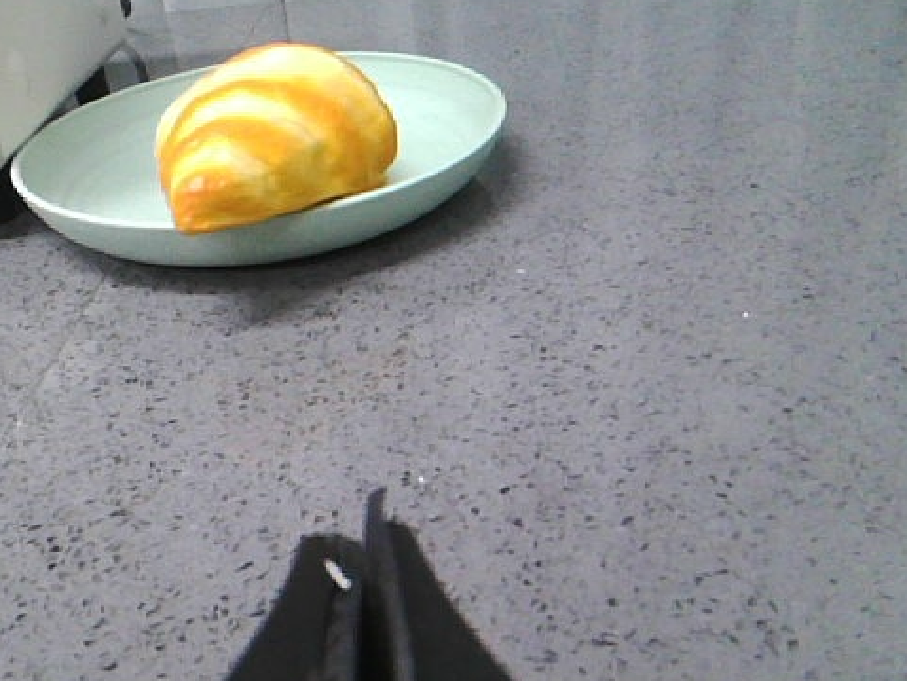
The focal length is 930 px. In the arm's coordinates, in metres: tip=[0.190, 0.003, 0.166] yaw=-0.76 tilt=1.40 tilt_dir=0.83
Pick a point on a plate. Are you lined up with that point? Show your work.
Plate: at (443, 126)
Where the gripper would land, going straight down: below the picture
Offset right in the picture ≈ 0.035 m
Offset up in the picture ≈ 0.308 m
Picture right, in the arm's axes = (cos(yaw), sin(yaw)) = (cos(-0.76), sin(-0.76)) = (0.725, -0.689)
Picture up, in the arm's axes = (-sin(yaw), cos(yaw)) = (0.689, 0.725)
Move = offset right × picture right + offset up × picture up = 0.035 × (0.725, -0.689) + 0.308 × (0.689, 0.725) = (0.238, 0.199) m
Target = tip + move = (0.190, 0.003) + (0.238, 0.199) = (0.428, 0.202) m
Length of the move = √(0.238² + 0.199²) = 0.310 m
Lined up (within 0.02 m)? 0.310 ≥ 0.02, so no
